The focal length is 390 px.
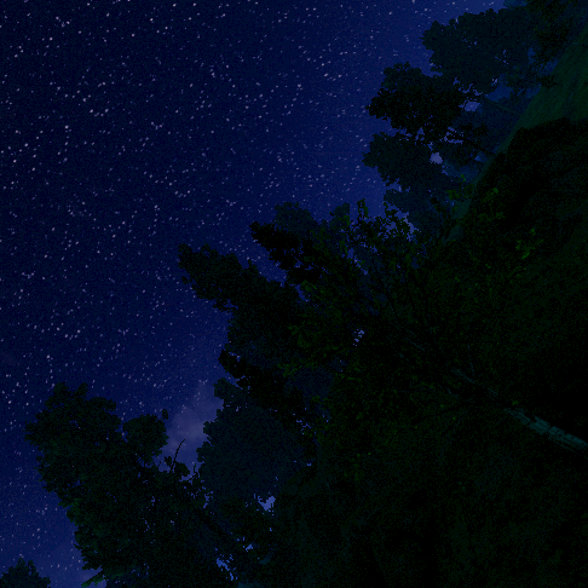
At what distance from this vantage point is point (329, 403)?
9.50m

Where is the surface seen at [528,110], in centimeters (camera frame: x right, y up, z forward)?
(3990, 3095, 7187)

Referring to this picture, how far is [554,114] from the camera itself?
54.8 metres

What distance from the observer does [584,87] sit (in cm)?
4929

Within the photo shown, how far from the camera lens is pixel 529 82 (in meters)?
85.1

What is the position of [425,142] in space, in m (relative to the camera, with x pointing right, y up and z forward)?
(17.38, 20.03, 55.21)

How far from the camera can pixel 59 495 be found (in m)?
70.4

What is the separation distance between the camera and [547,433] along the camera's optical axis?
33.1 ft

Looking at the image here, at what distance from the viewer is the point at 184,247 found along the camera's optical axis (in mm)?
70194

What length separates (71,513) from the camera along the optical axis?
220ft

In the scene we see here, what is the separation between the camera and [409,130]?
185 feet
